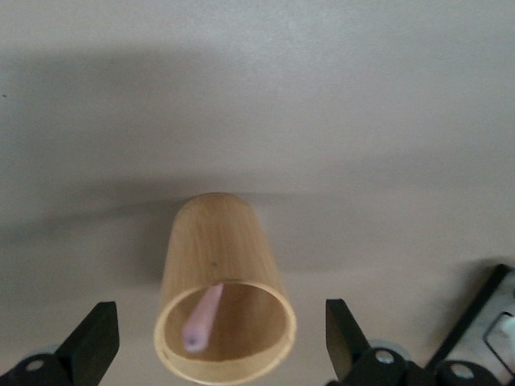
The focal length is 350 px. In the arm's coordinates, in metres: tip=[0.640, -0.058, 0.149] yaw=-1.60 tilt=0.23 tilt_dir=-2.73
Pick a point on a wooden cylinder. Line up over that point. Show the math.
Wooden cylinder: pixel (219, 244)
Spot straight below the gripper: (215, 188)
Offset right in the image ≈ 0.000 m
Offset up in the image ≈ -0.010 m
Image right, in the arm's axes = (cos(yaw), sin(yaw)) = (cos(-1.60), sin(-1.60)) = (-0.029, -1.000)
Image up, in the arm's axes = (-sin(yaw), cos(yaw)) = (1.000, -0.029)
Move = offset right · image right + offset up · image up = 0.000 · (-0.029, -1.000) + (-0.010) · (1.000, -0.029) = (-0.010, 0.000) m
Target = tip + move = (0.640, -0.058) + (-0.010, 0.000) = (0.630, -0.058) m
Distance to move = √((-0.010)² + 0.000²) = 0.010 m
Lined up before the move (within 0.02 m)? 0.010 < 0.02, so yes
